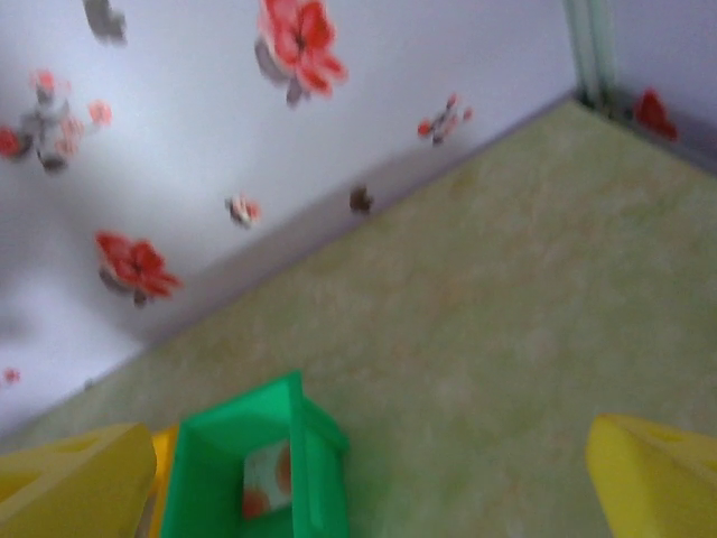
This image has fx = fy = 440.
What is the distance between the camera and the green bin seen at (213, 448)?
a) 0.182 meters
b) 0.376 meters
b
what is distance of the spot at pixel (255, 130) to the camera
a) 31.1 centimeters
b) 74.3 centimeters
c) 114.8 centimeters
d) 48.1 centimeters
d
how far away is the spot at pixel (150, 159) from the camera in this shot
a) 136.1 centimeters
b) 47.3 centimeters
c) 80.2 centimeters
b
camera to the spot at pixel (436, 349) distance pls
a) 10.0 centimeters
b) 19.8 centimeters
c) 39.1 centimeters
c
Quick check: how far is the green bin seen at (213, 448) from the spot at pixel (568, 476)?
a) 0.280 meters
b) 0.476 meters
a
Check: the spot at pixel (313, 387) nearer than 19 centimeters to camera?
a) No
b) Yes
a
